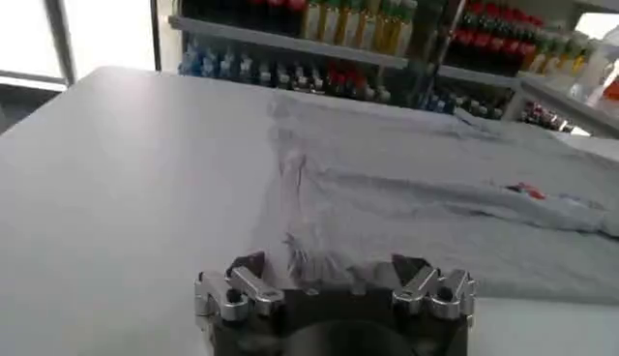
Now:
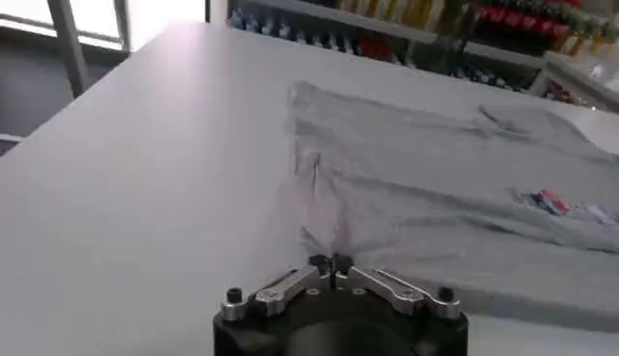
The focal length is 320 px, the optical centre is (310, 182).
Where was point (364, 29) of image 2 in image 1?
[331, 58]
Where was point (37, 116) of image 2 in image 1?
out of view
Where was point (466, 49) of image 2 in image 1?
[439, 73]
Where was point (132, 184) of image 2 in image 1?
out of view
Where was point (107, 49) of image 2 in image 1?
[51, 91]
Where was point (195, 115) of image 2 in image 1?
[99, 232]
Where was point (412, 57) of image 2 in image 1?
[384, 84]
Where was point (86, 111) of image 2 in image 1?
out of view
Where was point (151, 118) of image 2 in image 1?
[10, 254]
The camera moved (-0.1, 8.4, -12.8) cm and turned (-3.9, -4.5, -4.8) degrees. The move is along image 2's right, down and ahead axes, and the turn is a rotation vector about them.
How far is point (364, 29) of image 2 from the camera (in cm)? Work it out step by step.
Match in image 1: (331, 58)
Lens distortion: small
Corrected for the turn = (331, 58) rotated by (3.9, 4.5, 4.8) degrees = (369, 34)
Shift in x = 369 - 364 = 5 px, too small to triangulate
Estimated depth ≈ 145.8 cm
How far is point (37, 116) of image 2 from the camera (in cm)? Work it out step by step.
Match in image 1: out of view, so can't triangulate
Estimated depth ≈ 148.5 cm
